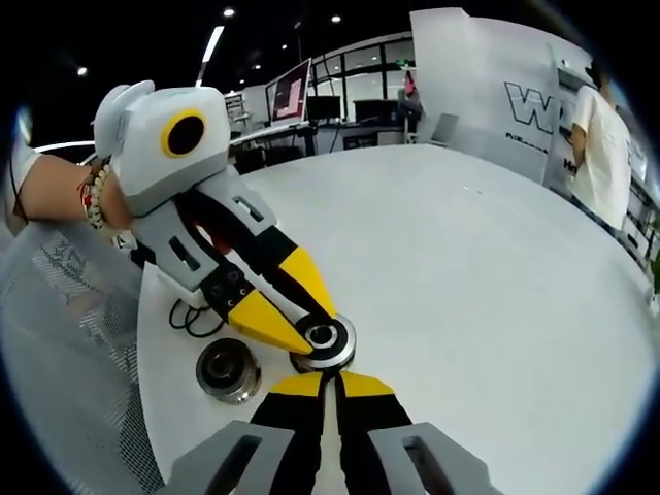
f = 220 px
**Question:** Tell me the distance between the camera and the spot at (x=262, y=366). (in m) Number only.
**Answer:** 0.130

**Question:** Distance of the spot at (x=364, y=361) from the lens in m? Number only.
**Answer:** 0.131

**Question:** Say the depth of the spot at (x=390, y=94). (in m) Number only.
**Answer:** 2.594

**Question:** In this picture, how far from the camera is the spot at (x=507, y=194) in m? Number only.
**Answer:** 0.379

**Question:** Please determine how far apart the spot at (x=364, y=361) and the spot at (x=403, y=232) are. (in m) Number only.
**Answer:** 0.167

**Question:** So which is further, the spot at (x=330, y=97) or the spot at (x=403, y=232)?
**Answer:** spot at (x=330, y=97)

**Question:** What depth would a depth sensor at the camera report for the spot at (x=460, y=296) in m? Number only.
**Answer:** 0.166

